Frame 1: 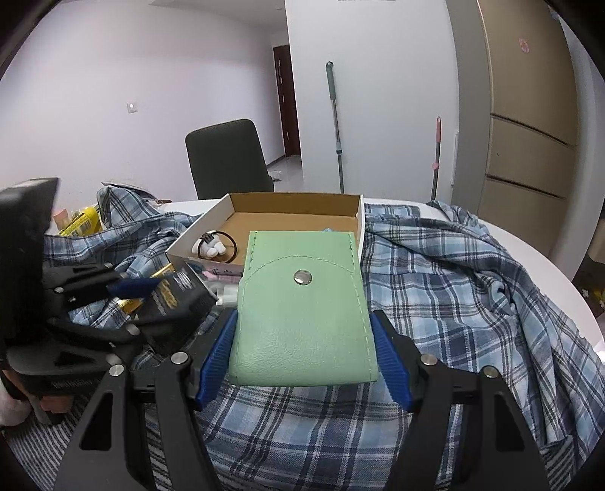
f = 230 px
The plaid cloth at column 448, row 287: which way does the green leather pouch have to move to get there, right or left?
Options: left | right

right

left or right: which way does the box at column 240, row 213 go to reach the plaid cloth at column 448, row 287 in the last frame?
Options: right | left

right

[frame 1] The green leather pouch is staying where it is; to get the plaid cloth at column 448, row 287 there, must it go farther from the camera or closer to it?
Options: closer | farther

closer

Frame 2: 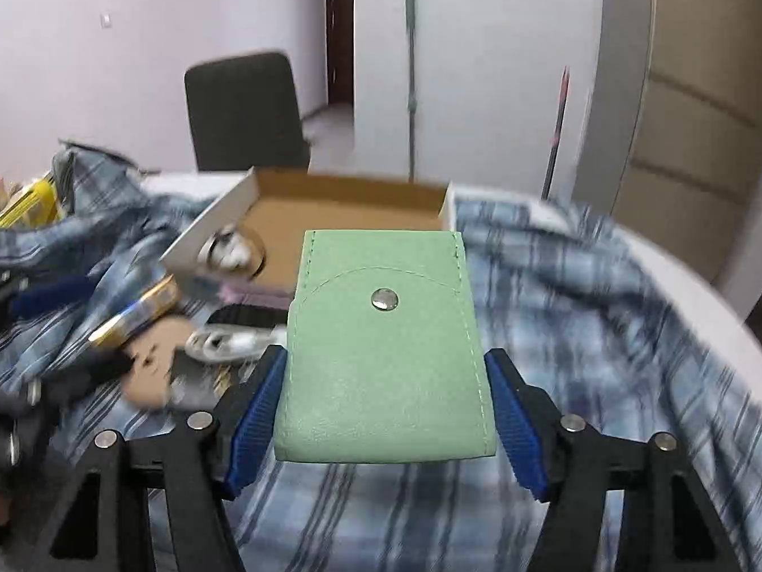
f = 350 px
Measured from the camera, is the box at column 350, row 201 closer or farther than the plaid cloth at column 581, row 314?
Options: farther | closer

farther

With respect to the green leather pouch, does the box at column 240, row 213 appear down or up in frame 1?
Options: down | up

up

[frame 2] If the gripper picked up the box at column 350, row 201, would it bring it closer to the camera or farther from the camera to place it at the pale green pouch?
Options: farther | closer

closer

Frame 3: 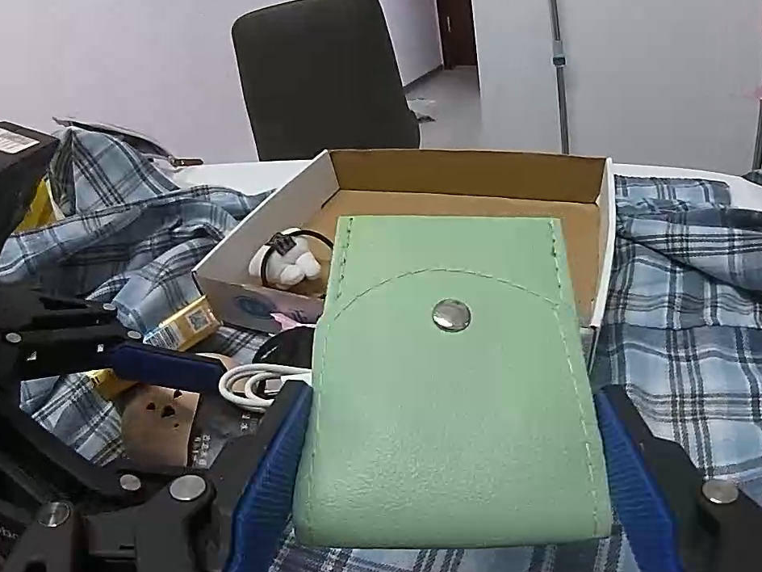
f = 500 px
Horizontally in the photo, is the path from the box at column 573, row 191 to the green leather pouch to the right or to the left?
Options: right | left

left

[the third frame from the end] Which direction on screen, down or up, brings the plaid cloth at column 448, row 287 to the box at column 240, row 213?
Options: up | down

up

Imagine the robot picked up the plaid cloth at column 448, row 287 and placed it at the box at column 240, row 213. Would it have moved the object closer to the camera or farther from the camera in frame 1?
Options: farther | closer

farther

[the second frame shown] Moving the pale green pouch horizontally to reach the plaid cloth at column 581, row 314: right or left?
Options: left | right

right

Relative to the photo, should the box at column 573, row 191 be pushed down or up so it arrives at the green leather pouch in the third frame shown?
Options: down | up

down

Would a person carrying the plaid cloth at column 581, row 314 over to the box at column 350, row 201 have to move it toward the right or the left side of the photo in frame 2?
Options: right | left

left

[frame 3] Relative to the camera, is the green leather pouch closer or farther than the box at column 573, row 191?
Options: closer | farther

closer

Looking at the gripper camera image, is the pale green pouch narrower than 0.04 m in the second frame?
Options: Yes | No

No

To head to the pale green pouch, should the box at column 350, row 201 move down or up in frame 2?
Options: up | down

down

